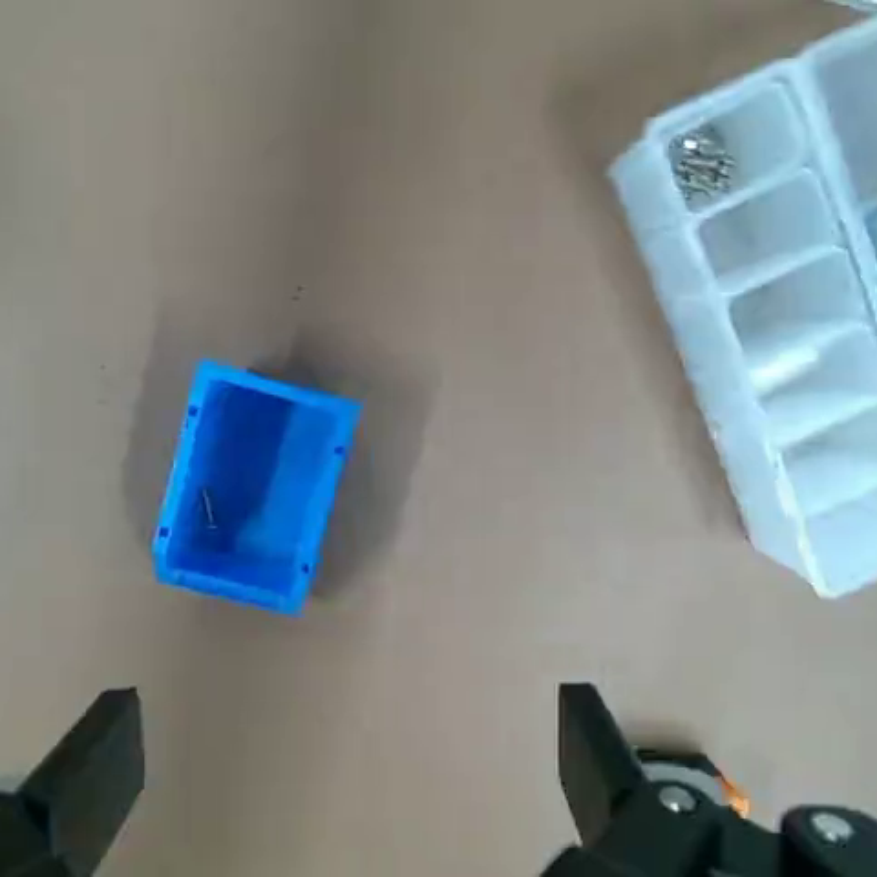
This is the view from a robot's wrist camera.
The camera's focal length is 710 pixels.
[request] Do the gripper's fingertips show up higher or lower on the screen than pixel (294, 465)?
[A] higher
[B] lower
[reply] B
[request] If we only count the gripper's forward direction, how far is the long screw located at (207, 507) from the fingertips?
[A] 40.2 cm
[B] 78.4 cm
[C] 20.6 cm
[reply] A
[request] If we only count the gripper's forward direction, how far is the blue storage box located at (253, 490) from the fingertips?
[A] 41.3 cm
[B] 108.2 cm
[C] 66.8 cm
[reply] A
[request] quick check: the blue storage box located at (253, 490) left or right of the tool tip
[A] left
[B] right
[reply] A
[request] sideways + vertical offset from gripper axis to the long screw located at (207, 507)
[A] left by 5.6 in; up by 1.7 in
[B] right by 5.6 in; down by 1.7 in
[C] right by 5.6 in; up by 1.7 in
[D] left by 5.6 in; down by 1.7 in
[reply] D
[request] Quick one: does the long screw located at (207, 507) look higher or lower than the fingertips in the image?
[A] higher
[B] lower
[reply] A
